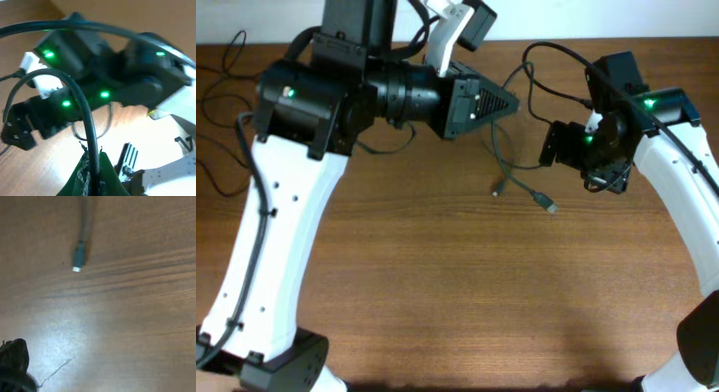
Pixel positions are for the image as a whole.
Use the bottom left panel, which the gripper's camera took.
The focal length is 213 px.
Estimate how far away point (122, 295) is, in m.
0.271
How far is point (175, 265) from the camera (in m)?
0.241
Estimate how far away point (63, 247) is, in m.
0.273
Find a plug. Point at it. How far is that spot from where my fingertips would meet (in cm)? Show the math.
Where the fingertips would meet: pixel (127, 351), depth: about 9.5 cm
Plug: pixel (78, 260), depth: about 27.0 cm
Forward = object depth - fingertip depth = 27.0 - 9.5 = 17.5 cm
Right of the fingertips: about -6.3 cm
Down from the fingertips: about -5.2 cm
Distance = sqrt(forward^2 + right^2 + down^2) = sqrt(17.5^2 + (-6.3)^2 + (-5.2)^2) = 19.3 cm
